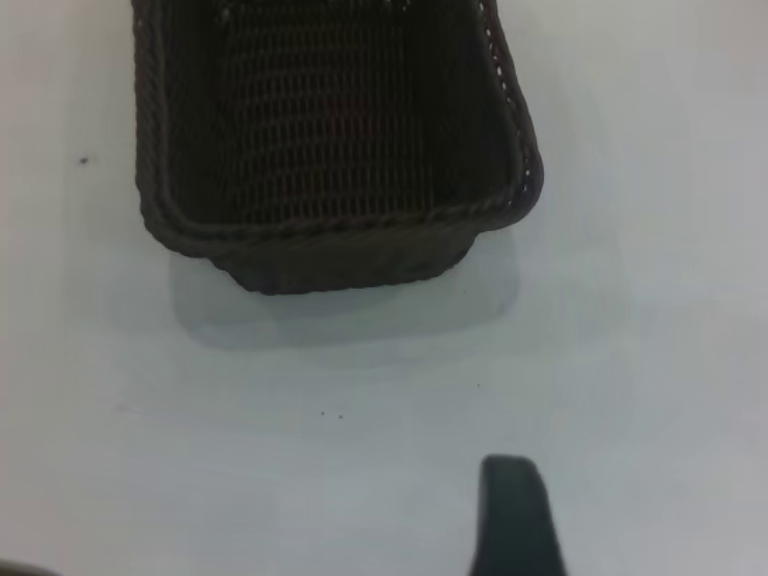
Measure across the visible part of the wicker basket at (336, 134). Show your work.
Real span: about 19.4 cm
Edges: (137, 128), (529, 119)
Span in pixels = sqrt((529 - 137)^2 + (128 - 119)^2) = 392 px
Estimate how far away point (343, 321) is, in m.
0.488
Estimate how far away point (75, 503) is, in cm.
42.6
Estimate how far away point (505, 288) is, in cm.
50.5
